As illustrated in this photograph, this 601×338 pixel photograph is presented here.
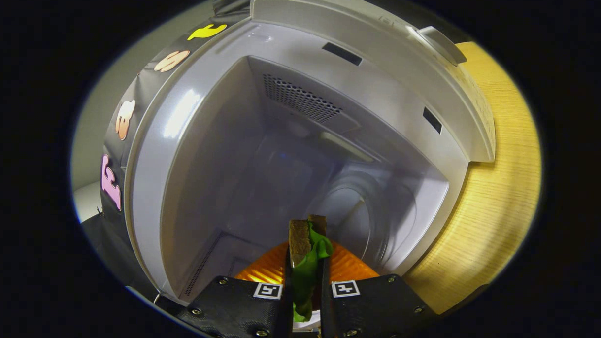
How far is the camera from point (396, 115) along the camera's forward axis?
8.7cm

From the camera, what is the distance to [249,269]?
3.14 inches

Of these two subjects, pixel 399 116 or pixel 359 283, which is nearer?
pixel 359 283

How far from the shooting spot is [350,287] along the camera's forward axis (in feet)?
0.180

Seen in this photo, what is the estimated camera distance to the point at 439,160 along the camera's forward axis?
0.313 ft

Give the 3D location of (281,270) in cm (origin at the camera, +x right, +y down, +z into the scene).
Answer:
(-1.3, 7.2, 8.2)

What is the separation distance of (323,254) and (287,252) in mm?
27

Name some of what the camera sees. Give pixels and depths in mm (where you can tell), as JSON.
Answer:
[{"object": "sandwich", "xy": [306, 249]}, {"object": "perforated vent", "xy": [300, 98]}, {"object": "orange ribbed plate", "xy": [353, 267], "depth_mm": 81}, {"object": "wooden tabletop", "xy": [499, 191]}, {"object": "round glass tray", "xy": [356, 210]}, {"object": "microwave", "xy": [150, 156]}]

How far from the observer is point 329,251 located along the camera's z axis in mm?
100

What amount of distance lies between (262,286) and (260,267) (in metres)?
0.027

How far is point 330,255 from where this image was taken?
9.6 centimetres

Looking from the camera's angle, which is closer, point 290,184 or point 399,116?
point 399,116

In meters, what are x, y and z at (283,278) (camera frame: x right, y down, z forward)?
(-0.011, 0.072, 0.072)

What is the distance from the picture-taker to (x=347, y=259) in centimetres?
9.2

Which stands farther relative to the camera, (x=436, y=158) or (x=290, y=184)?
(x=290, y=184)

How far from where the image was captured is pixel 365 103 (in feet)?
0.280

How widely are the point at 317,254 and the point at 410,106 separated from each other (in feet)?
0.446

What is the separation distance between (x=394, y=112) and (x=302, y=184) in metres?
0.270
